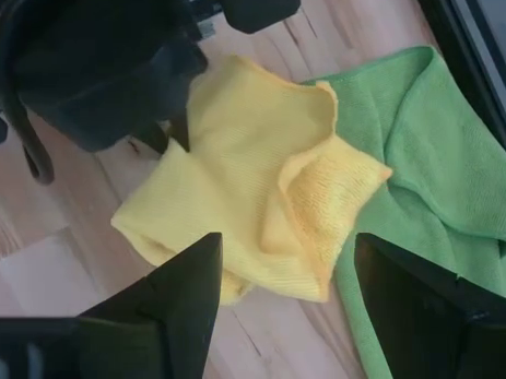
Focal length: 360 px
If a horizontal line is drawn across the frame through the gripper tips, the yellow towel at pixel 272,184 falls above it.
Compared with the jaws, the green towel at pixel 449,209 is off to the right.
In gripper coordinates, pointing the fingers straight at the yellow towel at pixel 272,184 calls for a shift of 0.1 centimetres left and 2.3 centimetres down.
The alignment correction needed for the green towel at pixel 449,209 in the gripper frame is 16.0 centimetres right and 7.4 centimetres down.
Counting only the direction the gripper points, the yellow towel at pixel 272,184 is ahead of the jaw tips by 11.6 centimetres.
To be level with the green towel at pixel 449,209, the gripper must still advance 19.0 centimetres.
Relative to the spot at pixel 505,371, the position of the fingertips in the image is higher.
